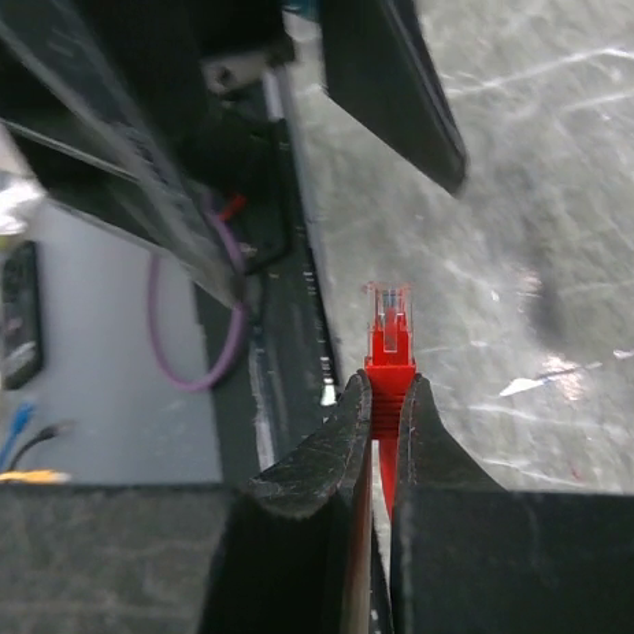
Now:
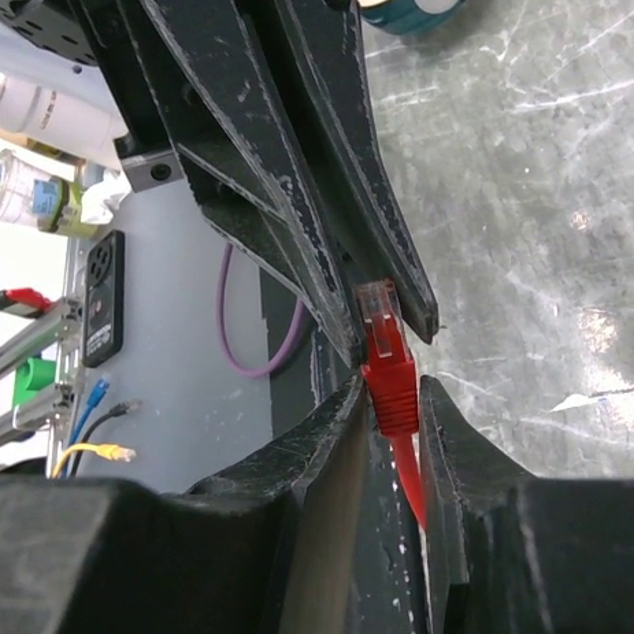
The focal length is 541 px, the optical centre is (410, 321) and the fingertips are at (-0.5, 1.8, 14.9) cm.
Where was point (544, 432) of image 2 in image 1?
[492, 418]
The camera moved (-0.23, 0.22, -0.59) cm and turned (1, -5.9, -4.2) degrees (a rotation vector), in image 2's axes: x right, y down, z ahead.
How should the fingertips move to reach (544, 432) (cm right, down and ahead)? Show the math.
Same point in image 1: (492, 418)
Lens distortion: small
Corrected for the turn = (492, 418) rotated by (-1, 5.9, 4.2) degrees = (543, 438)
Parallax in y = 438 - 432 = 6 px, too small to triangulate
Depth ~ 29.8 cm
Right of the camera = (x - centre x) * depth / focal length = (544 - 410) * 29.8 / 541 = 7.4 cm
Down from the camera = (y - centre y) * depth / focal length = (432 - 321) * 29.8 / 541 = 6.1 cm
From the fingertips = (right, down, depth) - fingertips = (7.4, 6.1, 29.8) - (-0.5, 1.8, 14.9) = (7.9, 4.3, 14.9) cm
Would closing now pinch that exact spot? no
